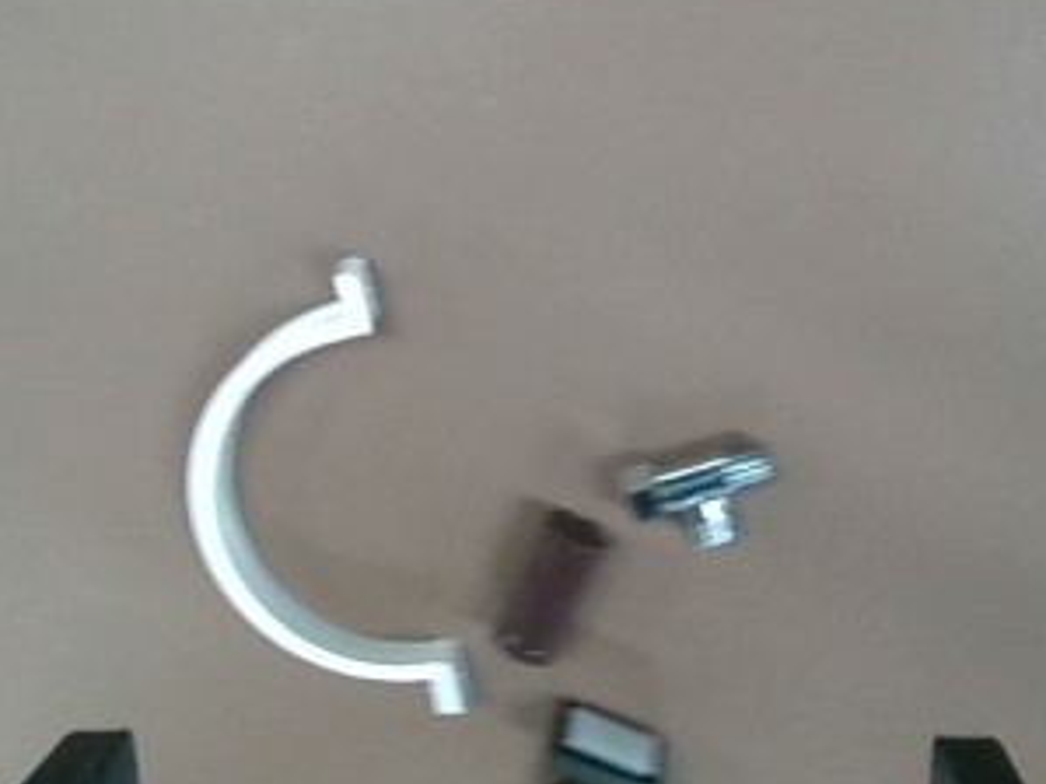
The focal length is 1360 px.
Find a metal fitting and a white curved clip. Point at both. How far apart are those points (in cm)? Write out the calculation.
Metal fitting: pixel (690, 481), depth ≈ 56.0 cm
White curved clip: pixel (435, 663), depth ≈ 58.0 cm
Difference across the image ≈ 13.5 cm
Depth difference = 58.0 - 56.0 = 2.0 cm
Total distance = sqrt(difference across the image^2 + depth difference^2) = sqrt(13.5^2 + 2.0^2) = 13.6 cm
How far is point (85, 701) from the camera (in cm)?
60.8
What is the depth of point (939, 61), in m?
0.54
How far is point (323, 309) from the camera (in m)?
0.55
